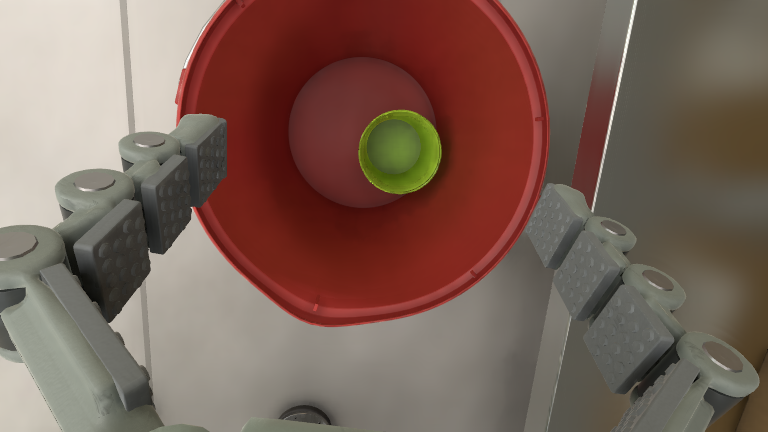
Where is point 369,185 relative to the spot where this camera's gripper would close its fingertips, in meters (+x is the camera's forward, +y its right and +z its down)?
(0.418, -0.022, -0.029)

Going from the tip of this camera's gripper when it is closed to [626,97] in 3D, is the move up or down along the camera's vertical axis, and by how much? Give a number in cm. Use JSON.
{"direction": "up", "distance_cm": 7.9}

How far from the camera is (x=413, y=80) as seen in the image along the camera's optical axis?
536 mm

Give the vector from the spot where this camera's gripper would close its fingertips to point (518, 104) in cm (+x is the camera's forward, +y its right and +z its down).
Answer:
(17.8, 10.8, -7.7)

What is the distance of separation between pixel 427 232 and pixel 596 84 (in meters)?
0.21

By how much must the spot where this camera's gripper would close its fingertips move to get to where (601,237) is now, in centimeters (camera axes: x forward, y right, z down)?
(-2.6, 6.5, 2.1)

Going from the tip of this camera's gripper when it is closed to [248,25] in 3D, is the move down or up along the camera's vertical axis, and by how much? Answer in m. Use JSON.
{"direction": "up", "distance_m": 0.129}

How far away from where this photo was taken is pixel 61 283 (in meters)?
0.07

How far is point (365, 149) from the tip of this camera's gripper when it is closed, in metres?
0.39

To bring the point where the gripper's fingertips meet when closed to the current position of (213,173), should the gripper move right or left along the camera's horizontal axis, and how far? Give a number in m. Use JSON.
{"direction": "left", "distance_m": 0.058}

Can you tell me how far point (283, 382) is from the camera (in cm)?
63.9

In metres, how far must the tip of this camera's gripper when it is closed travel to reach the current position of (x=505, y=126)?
0.24

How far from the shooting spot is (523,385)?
67.0 centimetres

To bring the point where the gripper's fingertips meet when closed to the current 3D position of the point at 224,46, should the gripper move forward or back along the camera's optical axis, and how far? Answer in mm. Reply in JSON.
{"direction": "forward", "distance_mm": 145}

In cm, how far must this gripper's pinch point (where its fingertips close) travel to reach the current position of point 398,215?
37.3

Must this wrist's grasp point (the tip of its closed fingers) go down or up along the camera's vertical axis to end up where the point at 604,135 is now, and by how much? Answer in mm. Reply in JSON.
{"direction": "up", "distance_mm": 51}

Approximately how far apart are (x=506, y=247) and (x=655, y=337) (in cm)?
24.2

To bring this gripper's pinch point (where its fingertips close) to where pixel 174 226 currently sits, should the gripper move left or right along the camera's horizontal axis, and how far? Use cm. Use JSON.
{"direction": "left", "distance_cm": 5.9}

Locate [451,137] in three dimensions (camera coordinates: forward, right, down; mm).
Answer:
(499, 84, -98)

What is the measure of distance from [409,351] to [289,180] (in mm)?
335
